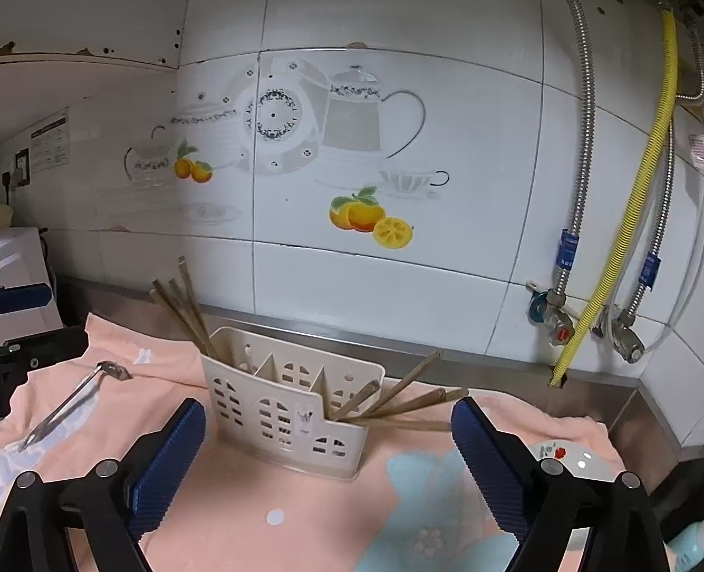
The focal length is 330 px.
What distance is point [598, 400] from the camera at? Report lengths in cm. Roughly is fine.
38
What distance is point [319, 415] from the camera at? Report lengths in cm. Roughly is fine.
29
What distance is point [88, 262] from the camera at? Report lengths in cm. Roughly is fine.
48
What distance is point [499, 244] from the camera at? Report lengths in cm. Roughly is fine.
36
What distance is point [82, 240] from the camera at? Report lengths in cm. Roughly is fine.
46
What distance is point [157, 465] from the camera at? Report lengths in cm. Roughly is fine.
7
